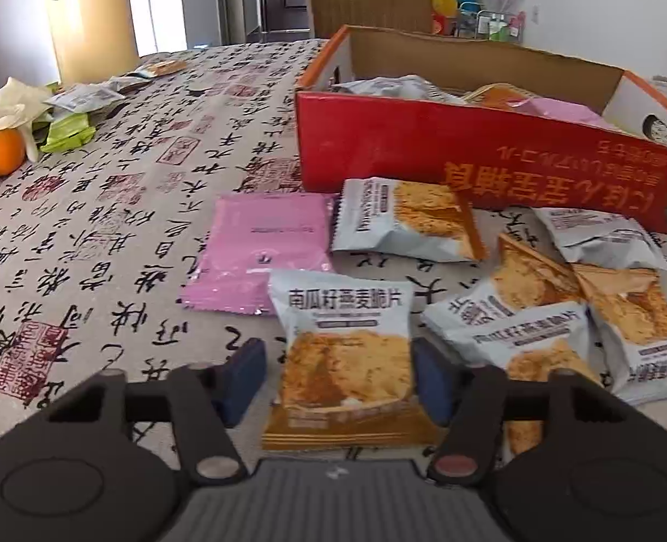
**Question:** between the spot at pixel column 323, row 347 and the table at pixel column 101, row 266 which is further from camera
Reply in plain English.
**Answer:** I think the table at pixel column 101, row 266.

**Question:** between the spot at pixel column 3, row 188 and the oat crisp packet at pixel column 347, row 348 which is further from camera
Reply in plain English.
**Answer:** I think the spot at pixel column 3, row 188.

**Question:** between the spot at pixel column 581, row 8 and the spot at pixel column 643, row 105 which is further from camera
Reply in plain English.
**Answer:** I think the spot at pixel column 581, row 8.

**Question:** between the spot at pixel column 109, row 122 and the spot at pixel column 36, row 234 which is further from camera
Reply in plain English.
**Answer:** I think the spot at pixel column 109, row 122.

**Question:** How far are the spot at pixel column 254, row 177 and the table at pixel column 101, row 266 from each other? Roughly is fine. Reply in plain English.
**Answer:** Around 5 inches, point to point.

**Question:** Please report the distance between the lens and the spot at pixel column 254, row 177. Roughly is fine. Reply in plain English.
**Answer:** Estimated at 11 inches.

